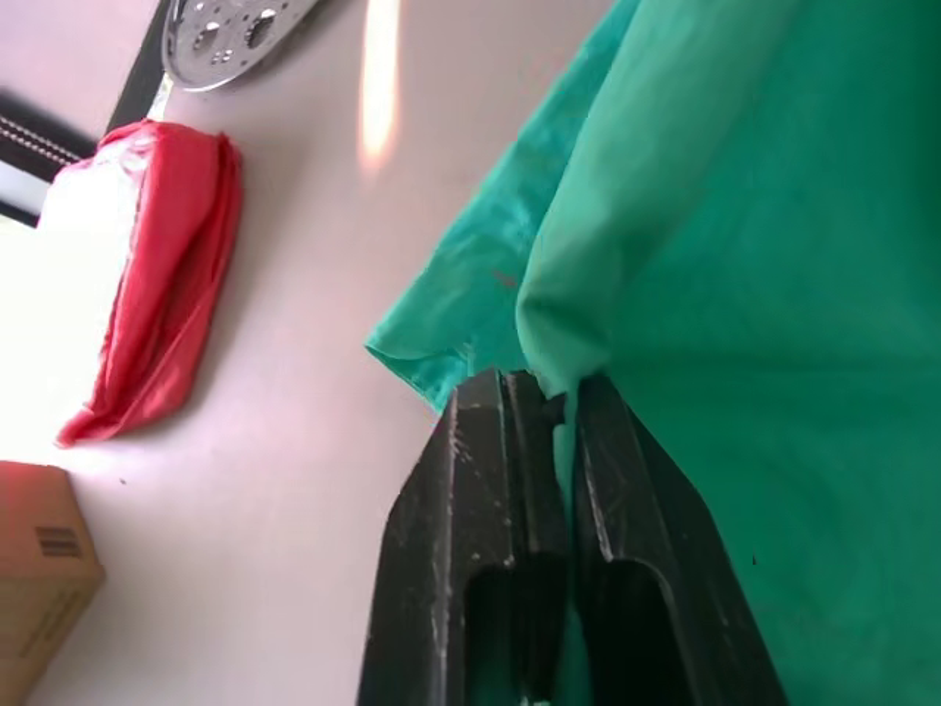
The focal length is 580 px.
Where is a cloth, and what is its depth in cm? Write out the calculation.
Pixel: (184, 169)
Endpoints: (144, 122), (153, 419)
Apparent size = √((153 - 144)² + (419 - 122)²) = 297 px
True size ≈ 16.6 cm
Distance = focal length × true size / apparent size = 580 × 16.6 / 297 = 32.4 cm
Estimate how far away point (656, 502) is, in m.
0.063
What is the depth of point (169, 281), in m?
0.309
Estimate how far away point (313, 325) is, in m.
0.276
